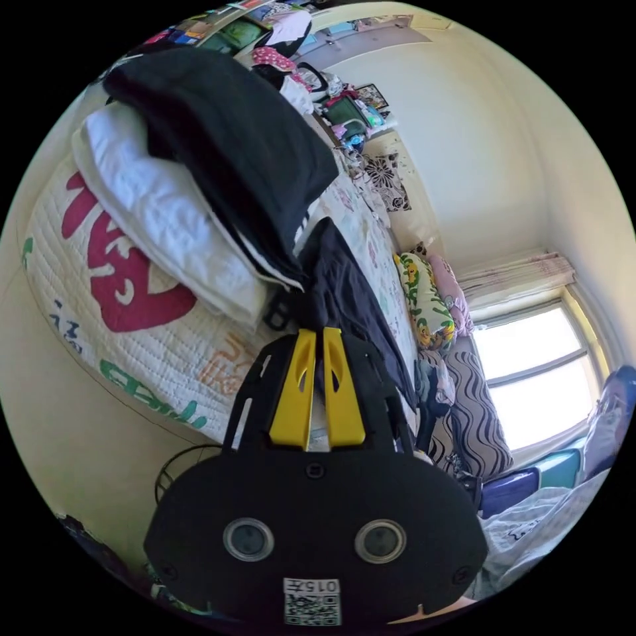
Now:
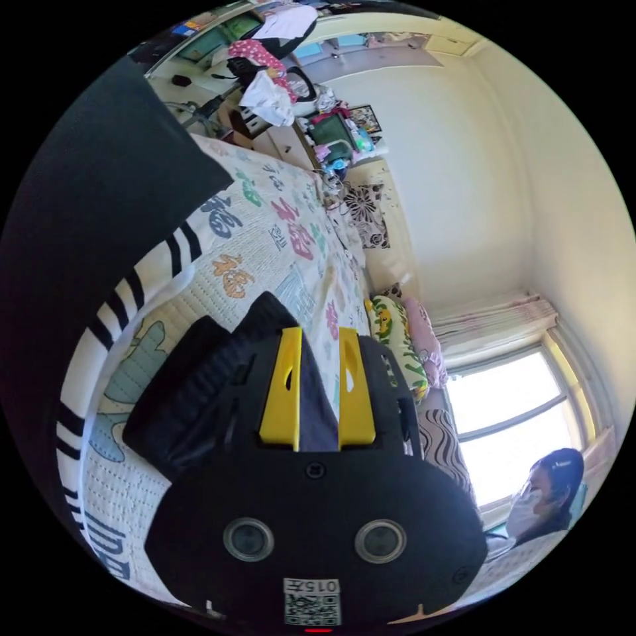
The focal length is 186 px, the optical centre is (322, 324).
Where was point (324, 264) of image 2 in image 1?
[360, 217]
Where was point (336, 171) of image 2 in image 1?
[354, 146]
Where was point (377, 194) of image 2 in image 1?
[393, 162]
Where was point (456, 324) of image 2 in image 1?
[479, 279]
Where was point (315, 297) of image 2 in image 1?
[360, 235]
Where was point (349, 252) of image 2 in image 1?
[375, 213]
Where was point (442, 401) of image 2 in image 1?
[470, 345]
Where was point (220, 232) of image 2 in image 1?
hidden
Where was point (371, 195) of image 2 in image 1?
[388, 163]
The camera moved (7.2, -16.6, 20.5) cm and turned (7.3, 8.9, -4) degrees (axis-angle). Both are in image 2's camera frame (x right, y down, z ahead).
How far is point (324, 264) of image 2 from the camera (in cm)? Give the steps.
In image 1: (360, 217)
Lens distortion: too large to triangulate
Depth ≈ 61.0 cm
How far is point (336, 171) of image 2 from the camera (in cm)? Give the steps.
In image 1: (354, 146)
Lens distortion: too large to triangulate
Depth ≈ 111.3 cm
